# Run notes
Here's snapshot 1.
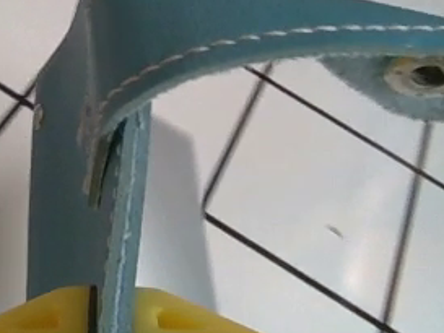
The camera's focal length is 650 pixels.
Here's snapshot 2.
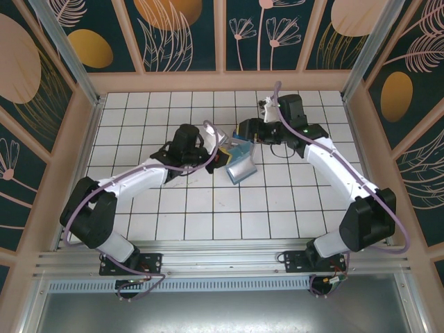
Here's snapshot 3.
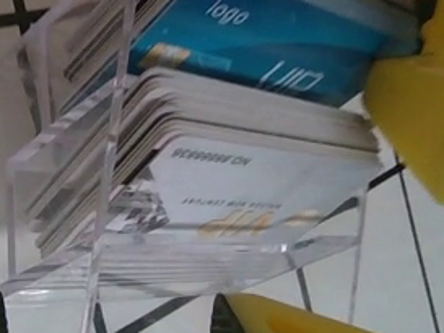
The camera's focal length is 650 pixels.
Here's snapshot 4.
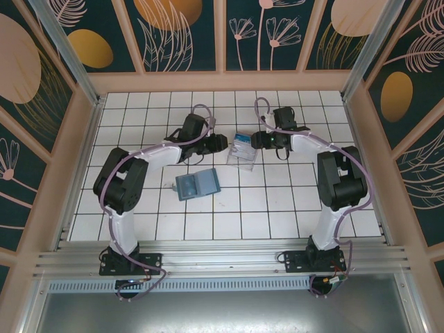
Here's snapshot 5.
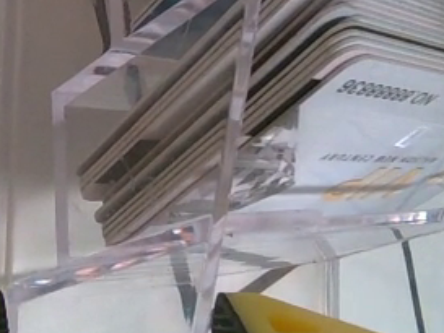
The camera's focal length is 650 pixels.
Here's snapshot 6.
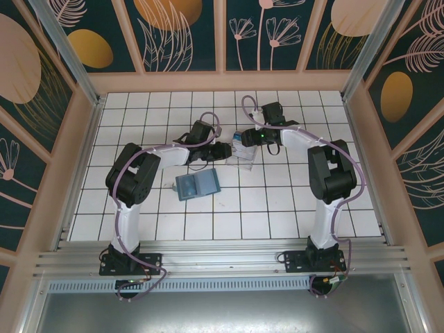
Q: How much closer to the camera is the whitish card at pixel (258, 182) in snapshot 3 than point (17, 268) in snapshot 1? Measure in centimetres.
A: 10.0 centimetres
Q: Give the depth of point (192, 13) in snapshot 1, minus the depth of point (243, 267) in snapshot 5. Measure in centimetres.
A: -8.8 centimetres
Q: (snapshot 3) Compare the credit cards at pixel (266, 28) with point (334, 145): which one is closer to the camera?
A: the credit cards at pixel (266, 28)
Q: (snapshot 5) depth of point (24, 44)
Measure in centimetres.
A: 11.7 centimetres
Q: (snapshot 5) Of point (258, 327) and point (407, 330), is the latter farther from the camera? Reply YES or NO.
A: YES
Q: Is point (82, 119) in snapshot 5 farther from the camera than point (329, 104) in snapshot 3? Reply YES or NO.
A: NO
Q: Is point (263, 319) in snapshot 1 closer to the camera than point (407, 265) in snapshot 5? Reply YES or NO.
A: NO
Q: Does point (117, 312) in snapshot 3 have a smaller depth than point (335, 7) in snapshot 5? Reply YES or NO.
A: NO
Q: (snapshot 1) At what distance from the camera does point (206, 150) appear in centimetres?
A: 33.2 centimetres
